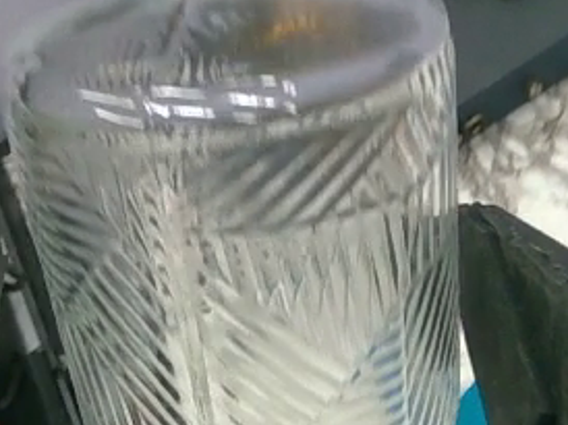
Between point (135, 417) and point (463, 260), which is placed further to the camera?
point (463, 260)

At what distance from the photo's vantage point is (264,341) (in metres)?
0.109

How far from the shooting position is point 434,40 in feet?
0.345

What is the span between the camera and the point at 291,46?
101 mm

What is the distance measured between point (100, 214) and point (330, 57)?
0.035m

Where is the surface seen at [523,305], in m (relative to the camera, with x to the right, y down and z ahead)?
(0.034, 0.013, 0.117)

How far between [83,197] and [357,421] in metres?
0.050

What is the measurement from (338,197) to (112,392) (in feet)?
0.148

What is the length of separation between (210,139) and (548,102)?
21.14 inches

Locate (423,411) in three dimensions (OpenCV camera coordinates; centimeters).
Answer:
(2.1, 3.0, 12.6)

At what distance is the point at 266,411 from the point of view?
114 millimetres

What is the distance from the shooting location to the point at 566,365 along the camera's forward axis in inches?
3.98

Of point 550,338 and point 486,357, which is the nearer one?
point 550,338

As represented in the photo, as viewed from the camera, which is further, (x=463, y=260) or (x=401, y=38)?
(x=463, y=260)

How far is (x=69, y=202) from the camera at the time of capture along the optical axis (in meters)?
0.104

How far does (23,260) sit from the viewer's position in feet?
2.199

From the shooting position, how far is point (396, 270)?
0.369ft

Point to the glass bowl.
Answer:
[247, 239]
